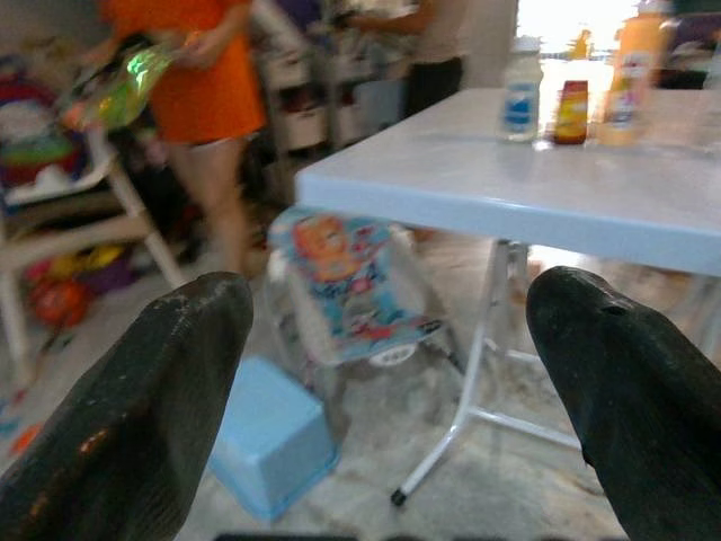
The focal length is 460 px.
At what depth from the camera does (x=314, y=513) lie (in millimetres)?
923

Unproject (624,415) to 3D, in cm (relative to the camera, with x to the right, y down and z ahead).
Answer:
(4.0, 2.3, 7.1)

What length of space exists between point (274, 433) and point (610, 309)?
36.03 inches

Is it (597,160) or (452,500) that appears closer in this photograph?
(597,160)

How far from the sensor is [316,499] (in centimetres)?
94.8

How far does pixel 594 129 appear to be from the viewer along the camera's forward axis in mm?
625

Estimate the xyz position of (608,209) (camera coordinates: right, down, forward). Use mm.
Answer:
(225, -54, 422)

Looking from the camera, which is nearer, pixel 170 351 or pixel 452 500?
pixel 170 351

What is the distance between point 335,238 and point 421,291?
0.32 m

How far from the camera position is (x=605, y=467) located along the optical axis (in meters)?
0.08

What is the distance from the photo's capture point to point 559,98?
0.61m

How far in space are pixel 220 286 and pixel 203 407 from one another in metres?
0.02

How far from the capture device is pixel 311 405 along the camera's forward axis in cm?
96.3

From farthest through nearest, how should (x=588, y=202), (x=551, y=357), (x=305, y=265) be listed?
1. (x=305, y=265)
2. (x=588, y=202)
3. (x=551, y=357)

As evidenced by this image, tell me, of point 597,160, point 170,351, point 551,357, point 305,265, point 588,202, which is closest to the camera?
point 170,351

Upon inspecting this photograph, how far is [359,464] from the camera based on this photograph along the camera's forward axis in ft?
3.33

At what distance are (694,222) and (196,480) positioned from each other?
0.45 meters

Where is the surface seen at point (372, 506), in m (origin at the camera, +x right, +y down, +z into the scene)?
(0.016, 0.488, 0.930)

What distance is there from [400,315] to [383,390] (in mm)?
201

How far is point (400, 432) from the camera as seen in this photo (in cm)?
108.3

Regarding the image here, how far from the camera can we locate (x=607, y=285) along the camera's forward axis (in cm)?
8.9

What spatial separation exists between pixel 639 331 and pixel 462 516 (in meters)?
0.98
